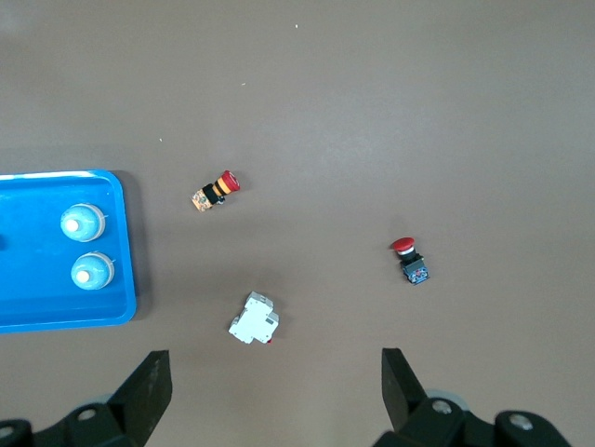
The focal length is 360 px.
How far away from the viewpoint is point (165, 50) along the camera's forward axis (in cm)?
58.5

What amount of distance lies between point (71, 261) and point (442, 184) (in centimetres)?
66.3

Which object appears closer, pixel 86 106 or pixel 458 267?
pixel 86 106

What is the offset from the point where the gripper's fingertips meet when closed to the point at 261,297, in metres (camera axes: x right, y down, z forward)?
(-0.056, 0.067, 0.470)

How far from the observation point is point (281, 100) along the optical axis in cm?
60.4

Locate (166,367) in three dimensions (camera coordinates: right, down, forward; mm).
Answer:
(-54, 58, 146)

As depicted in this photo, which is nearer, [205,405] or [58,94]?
[58,94]

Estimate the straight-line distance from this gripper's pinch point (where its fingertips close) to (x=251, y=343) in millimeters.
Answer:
525

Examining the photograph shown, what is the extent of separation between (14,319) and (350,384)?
0.602 meters

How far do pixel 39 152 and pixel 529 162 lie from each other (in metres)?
0.846

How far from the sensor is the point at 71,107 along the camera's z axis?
0.591 meters

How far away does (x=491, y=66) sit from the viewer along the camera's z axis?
0.610 metres

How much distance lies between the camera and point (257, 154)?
2.016 ft

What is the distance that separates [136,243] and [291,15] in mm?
465

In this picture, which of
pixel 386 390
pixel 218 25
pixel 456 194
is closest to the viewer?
pixel 386 390

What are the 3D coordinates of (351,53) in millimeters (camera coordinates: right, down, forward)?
(87, -286, 598)

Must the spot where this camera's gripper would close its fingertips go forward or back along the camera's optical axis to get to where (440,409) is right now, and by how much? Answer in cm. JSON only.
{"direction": "back", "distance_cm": 6.1}

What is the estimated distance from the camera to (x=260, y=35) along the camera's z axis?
1.931 ft

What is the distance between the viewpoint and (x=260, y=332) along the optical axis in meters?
0.620

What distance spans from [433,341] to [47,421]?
733mm

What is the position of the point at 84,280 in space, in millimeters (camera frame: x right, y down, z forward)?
(-349, 90, 578)

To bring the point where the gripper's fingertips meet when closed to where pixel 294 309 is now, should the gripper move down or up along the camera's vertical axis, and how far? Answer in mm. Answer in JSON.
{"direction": "down", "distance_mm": 94}

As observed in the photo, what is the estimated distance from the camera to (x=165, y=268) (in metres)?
0.633

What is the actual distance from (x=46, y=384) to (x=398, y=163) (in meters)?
0.751

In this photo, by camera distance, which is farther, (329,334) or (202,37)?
(329,334)

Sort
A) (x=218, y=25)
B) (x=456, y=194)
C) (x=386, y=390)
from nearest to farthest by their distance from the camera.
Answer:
(x=386, y=390), (x=218, y=25), (x=456, y=194)

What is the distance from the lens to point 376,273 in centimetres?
65.1
